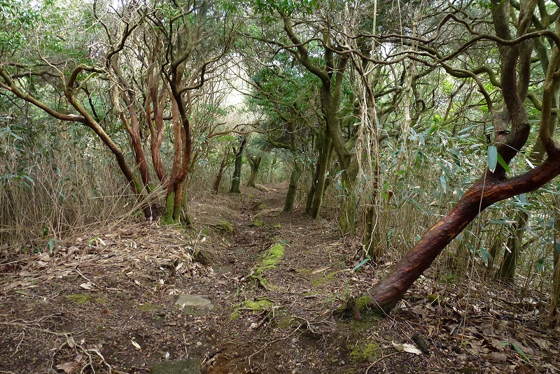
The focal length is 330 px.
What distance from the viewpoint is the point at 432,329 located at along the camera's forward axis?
83.8 inches

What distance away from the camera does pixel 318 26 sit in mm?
4441

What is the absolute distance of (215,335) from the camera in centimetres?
258

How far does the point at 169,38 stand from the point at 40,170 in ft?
6.46

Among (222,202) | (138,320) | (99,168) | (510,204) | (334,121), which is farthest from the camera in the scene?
(222,202)

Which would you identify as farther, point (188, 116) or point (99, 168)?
point (188, 116)

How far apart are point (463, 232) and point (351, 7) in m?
3.52

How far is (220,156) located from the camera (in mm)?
10938

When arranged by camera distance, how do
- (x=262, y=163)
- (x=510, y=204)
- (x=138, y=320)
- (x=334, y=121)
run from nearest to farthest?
(x=510, y=204) < (x=138, y=320) < (x=334, y=121) < (x=262, y=163)

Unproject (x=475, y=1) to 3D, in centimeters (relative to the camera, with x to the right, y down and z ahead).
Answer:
(264, -251, 444)

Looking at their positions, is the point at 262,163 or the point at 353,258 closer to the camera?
the point at 353,258

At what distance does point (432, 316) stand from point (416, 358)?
0.49 m

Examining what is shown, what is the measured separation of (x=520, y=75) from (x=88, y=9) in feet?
16.4

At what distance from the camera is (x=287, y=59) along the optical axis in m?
6.13

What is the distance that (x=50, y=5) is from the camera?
4676 mm

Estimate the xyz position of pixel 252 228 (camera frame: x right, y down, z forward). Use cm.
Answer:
(-57, 85, 676)

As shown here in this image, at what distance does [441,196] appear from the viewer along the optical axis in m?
2.57

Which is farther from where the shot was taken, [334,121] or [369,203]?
[334,121]

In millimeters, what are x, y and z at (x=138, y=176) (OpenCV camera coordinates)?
(-2178, -161, 5051)

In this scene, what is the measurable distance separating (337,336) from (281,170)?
16.1 metres

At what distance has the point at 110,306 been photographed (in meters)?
2.69

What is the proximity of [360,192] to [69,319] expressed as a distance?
9.27 feet

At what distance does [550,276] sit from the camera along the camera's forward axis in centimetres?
235
